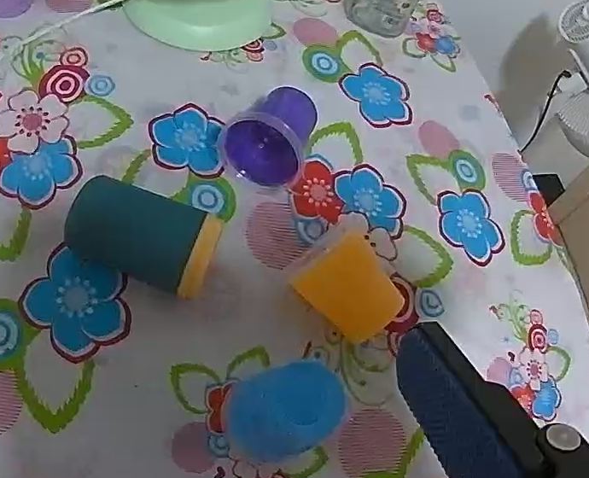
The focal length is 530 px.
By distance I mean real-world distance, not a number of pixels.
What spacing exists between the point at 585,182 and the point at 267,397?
4.770 feet

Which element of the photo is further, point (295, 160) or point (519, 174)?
point (519, 174)

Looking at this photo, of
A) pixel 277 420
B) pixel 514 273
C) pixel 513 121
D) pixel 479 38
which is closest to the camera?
pixel 277 420

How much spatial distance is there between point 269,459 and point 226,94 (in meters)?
0.341

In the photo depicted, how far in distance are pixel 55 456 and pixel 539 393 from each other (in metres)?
0.418

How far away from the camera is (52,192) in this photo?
40.6 centimetres

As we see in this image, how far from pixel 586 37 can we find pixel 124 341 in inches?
30.84

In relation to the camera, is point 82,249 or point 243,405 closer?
point 243,405

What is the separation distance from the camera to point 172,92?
488 mm

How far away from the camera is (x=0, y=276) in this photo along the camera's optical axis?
14.24 inches

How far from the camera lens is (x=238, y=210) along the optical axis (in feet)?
1.474

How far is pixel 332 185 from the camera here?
0.489 meters

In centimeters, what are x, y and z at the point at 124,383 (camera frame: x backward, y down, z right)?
(-35.8, 10.8, -11.9)

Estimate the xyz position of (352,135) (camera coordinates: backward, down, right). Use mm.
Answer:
(-524, -103, 61)

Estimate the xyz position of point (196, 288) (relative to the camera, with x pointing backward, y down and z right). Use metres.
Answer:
(-0.367, 0.035, -0.068)

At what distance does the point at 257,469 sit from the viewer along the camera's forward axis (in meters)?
0.358

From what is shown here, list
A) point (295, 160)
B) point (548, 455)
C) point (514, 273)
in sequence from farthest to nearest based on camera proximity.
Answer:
point (514, 273) > point (295, 160) > point (548, 455)

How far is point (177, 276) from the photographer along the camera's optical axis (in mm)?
360

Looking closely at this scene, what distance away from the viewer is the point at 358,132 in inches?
20.78

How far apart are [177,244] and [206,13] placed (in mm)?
297

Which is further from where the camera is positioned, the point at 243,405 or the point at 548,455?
the point at 243,405

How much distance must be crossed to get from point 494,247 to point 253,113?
28.1 centimetres

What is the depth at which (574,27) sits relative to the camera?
0.722 meters
